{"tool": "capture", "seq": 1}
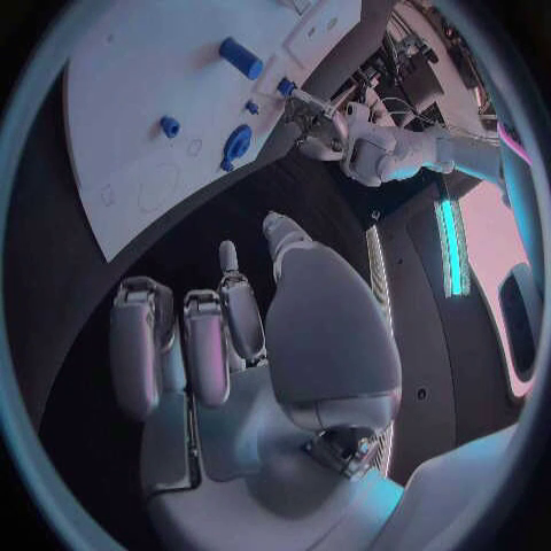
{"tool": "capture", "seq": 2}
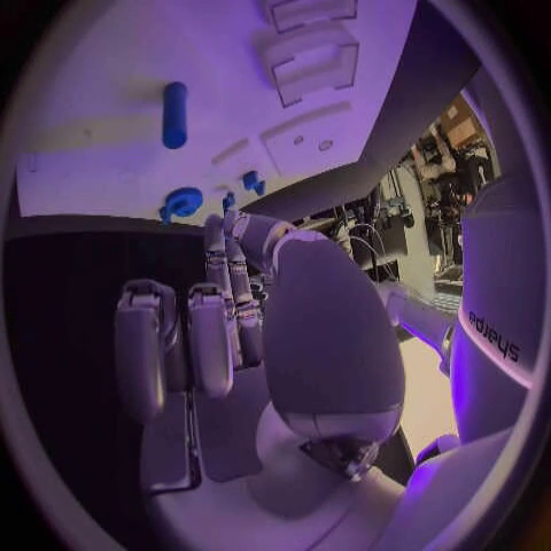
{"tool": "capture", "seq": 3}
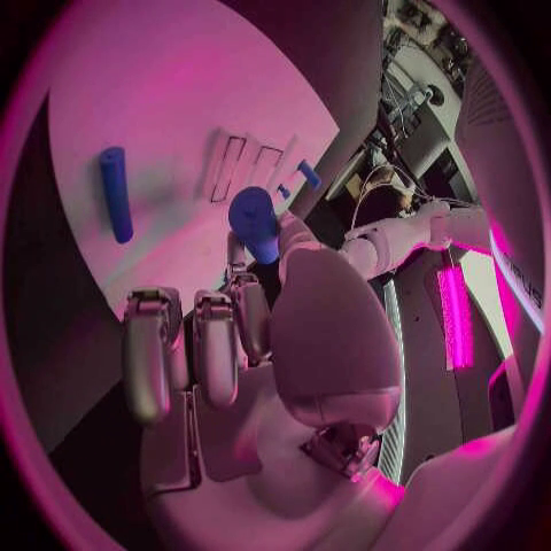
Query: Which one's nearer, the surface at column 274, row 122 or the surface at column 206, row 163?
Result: The surface at column 206, row 163
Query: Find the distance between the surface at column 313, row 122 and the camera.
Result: 0.176 m
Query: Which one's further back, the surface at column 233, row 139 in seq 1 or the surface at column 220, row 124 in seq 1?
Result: The surface at column 233, row 139 in seq 1
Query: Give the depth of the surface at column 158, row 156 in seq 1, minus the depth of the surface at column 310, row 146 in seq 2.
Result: -0.069 m
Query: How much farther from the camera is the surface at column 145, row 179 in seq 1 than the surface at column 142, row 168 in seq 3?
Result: 0.054 m
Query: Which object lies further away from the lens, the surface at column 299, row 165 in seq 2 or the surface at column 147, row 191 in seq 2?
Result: The surface at column 299, row 165 in seq 2
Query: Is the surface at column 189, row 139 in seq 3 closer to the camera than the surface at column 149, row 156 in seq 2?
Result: Yep
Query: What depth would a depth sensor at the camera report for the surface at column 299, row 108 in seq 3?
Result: 0.138 m
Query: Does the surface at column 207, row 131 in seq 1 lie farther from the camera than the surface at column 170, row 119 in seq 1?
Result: Yep
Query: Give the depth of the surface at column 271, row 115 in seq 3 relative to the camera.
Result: 0.121 m
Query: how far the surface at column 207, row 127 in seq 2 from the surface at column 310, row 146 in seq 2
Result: 0.141 m
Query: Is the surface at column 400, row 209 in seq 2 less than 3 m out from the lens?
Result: Yep
